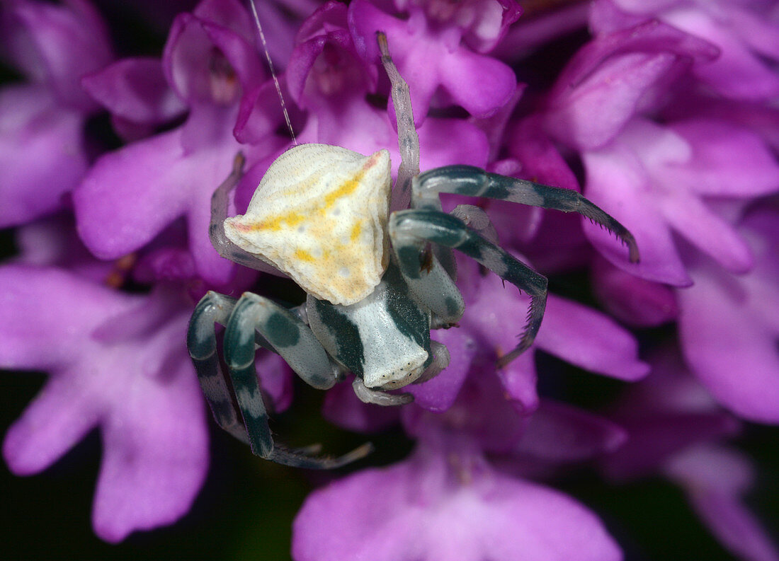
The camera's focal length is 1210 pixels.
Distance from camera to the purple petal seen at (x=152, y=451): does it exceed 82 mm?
No

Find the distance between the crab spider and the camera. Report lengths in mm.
It's roughly 39 mm from the lens.

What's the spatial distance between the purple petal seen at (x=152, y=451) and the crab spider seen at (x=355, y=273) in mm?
Best guess: 10 mm.

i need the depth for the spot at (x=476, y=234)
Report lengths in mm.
I'd say 39 mm.

